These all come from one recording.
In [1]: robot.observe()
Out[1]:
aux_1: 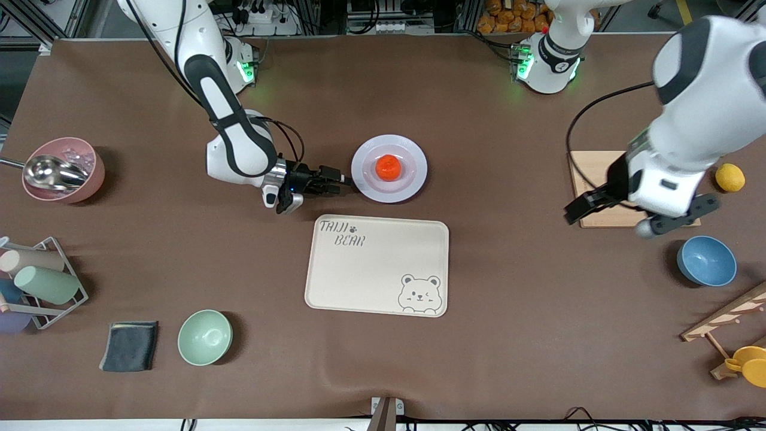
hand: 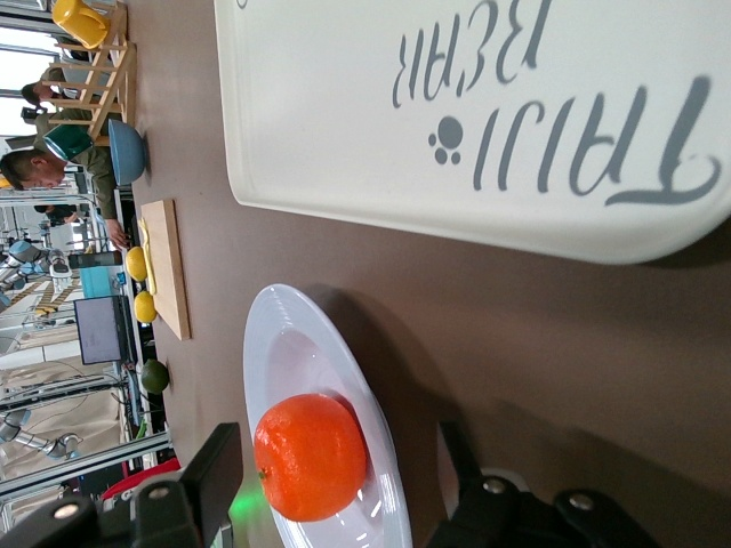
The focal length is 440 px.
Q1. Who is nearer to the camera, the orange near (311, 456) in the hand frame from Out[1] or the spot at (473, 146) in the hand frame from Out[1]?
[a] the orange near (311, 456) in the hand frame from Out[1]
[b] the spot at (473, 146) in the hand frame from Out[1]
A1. b

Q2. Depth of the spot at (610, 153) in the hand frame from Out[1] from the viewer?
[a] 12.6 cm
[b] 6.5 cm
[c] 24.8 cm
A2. a

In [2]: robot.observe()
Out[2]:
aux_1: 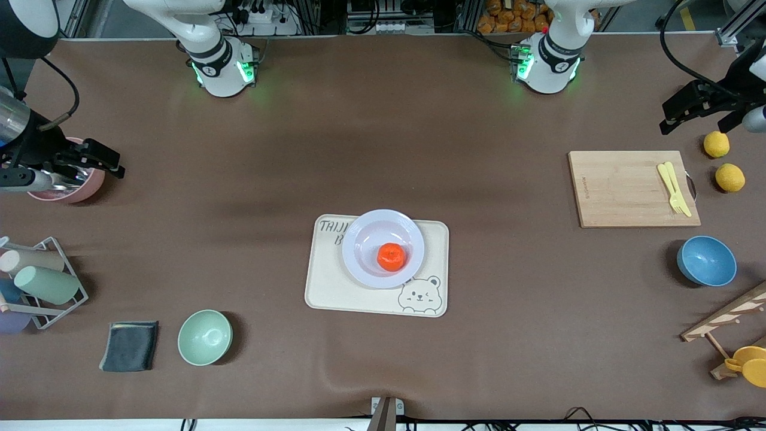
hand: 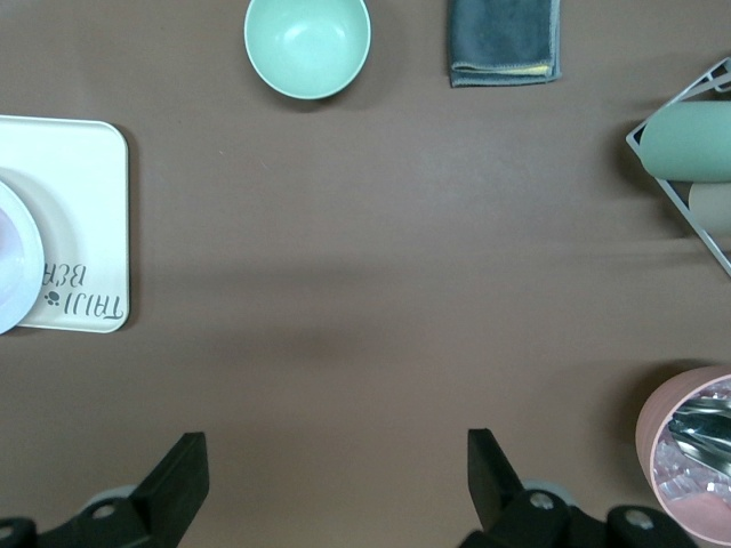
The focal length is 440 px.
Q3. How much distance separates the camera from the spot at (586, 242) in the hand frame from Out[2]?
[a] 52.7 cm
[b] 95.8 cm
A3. a

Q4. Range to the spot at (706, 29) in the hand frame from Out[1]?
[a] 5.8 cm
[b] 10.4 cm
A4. b

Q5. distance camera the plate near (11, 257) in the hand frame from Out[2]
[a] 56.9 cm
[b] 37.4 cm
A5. a

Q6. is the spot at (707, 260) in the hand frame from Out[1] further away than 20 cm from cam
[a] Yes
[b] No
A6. b

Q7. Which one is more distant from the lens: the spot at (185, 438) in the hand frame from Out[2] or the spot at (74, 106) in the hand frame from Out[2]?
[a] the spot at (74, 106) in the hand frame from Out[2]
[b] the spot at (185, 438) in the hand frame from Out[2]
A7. a

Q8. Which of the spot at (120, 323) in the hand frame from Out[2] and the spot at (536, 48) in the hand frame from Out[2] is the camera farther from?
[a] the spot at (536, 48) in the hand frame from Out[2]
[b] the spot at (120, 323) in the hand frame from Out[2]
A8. b

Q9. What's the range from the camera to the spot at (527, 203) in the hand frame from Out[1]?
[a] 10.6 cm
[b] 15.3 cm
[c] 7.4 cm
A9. b

